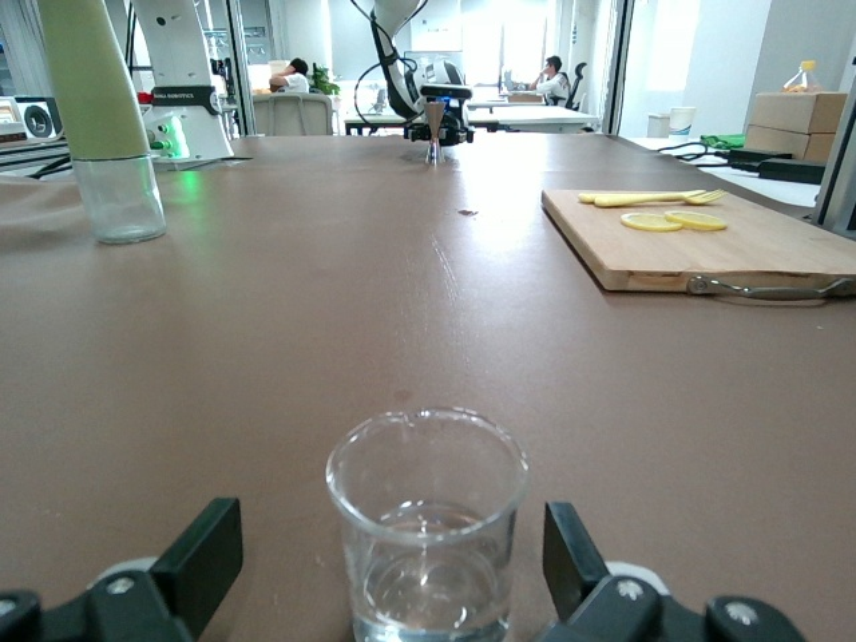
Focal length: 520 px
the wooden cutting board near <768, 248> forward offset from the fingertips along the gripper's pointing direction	0.280 m
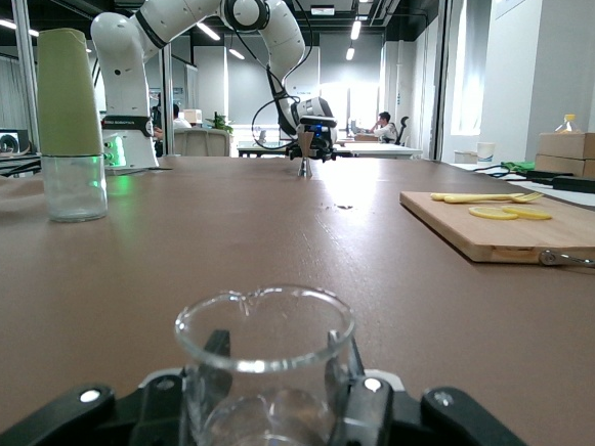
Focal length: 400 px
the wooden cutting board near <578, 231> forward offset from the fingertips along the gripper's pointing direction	0.255 m
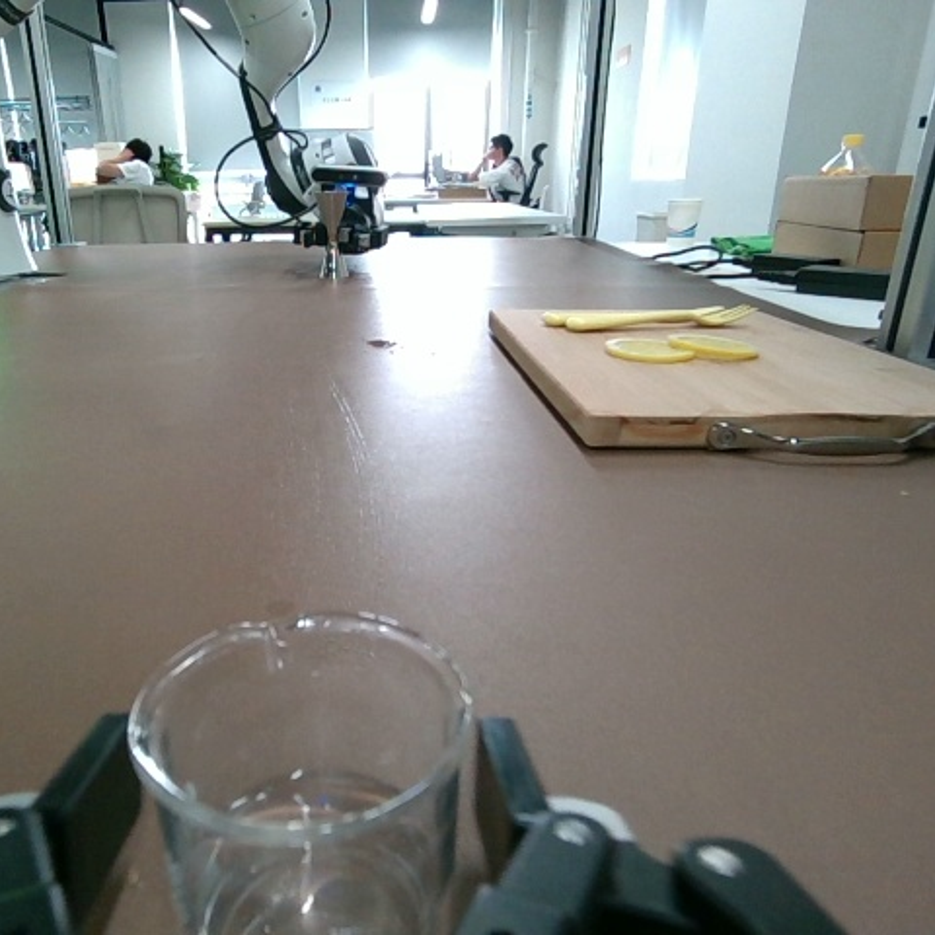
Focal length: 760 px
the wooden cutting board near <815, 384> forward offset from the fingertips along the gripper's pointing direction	0.271 m
